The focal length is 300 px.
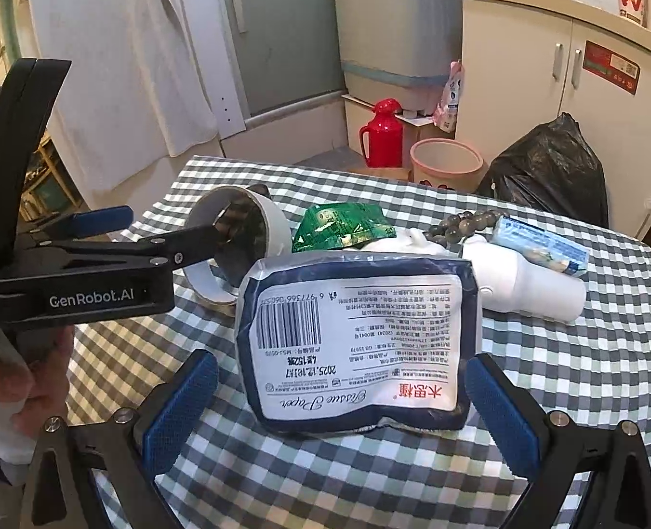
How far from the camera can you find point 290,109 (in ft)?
3.783

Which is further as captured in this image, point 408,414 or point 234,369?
point 234,369

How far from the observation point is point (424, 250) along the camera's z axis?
0.537 feet

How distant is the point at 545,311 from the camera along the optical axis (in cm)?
15.7

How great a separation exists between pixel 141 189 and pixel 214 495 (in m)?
1.191

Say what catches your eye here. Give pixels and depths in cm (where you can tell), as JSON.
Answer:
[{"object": "bench", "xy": [584, 401]}, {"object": "tissue pack", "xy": [362, 344], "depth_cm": 13.6}]

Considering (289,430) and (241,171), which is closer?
(289,430)

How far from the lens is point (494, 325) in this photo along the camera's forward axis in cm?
16.9

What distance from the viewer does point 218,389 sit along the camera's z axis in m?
0.166

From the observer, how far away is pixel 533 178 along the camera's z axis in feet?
1.833

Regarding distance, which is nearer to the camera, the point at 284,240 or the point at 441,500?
the point at 441,500

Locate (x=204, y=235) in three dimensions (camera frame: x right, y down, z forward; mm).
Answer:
(-62, -15, 144)

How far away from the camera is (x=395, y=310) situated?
0.131 m

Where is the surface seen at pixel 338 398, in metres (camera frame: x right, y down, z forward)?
(0.005, 0.063, 0.131)

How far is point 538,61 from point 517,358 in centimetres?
77.0

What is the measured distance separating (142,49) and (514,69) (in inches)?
44.02

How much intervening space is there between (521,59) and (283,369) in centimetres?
87.0

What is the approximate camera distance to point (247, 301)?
0.140 m
